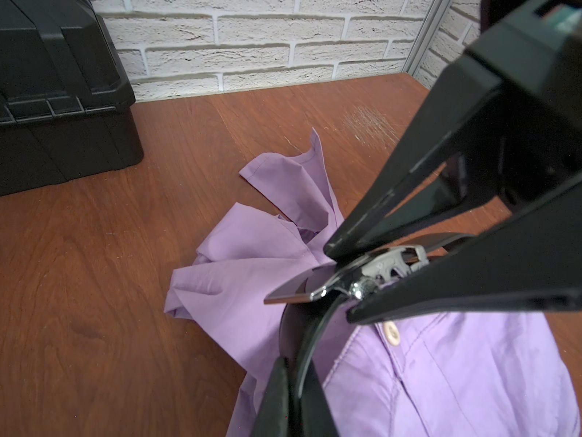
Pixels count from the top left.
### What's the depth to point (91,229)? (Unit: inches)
Roughly 12.2 inches from the viewpoint.

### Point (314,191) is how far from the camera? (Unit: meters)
Approximately 0.368 meters.

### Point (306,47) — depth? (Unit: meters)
The camera is 0.593 meters from point (306,47).

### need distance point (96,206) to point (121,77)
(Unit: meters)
Close to 0.155 meters.

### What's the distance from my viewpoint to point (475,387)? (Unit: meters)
It's 0.149 meters away.

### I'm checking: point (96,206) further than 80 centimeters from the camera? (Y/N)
N

